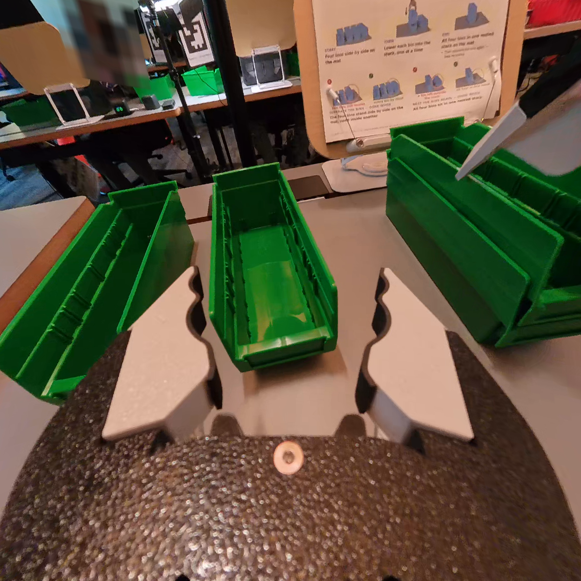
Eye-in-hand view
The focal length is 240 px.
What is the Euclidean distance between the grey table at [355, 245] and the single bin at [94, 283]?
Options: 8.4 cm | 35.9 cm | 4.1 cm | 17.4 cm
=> 35.9 cm
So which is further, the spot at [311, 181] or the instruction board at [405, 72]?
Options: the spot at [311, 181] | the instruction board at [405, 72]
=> the spot at [311, 181]
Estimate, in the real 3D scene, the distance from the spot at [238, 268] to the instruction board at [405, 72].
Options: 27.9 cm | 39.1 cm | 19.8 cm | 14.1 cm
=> 39.1 cm
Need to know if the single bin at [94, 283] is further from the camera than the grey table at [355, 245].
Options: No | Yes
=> No
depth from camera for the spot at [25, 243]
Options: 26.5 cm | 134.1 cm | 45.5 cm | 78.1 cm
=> 45.5 cm
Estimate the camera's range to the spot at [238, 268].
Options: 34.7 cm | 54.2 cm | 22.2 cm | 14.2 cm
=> 34.7 cm
